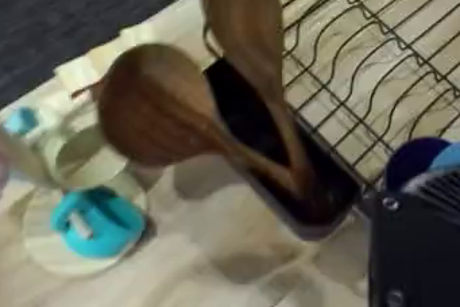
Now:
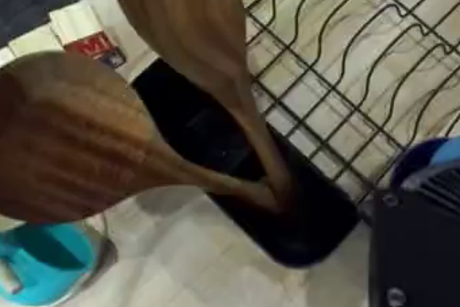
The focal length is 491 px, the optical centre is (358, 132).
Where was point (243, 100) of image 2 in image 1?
[278, 97]
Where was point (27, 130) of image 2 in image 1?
[136, 96]
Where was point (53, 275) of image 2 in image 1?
[114, 232]
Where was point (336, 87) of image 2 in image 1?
[345, 103]
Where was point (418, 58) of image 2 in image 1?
[412, 83]
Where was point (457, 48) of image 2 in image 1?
[447, 77]
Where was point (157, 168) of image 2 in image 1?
[212, 138]
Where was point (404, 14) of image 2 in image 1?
[403, 47]
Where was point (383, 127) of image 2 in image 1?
[382, 138]
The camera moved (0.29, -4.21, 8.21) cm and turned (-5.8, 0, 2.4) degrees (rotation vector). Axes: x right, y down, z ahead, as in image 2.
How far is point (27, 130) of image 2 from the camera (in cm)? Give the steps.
In image 1: (136, 96)
Lens distortion: small
Corrected for the turn = (136, 96) rotated by (5.8, 0, -2.4) degrees = (131, 55)
Disparity in x = 131 - 27 = 104 px
Pixels from centre = 131 - 358 = -227 px
Depth = (focal length · move right - pixels from centre · move ahead) / disparity = (491 · 0.29 - (-227) · 8.21) / 104 = (142.39 - (-1863.67)) / 104 = 2006.06 / 104 = 19.3 cm
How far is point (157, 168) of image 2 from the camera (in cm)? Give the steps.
In image 1: (212, 138)
Lens distortion: small
Corrected for the turn = (212, 138) rotated by (5.8, 0, -2.4) degrees = (211, 94)
Disparity in y = 94 - 168 = -74 px
Pixels from centre = 94 - 132 = -38 px
Depth = (focal length · move down - pixels from centre · move ahead) / disparity = (491 · (-4.21) - (-38) · 8.21) / (-74) = (-2067.11 - (-311.98)) / (-74) = -1755.13 / (-74) = 23.7 cm
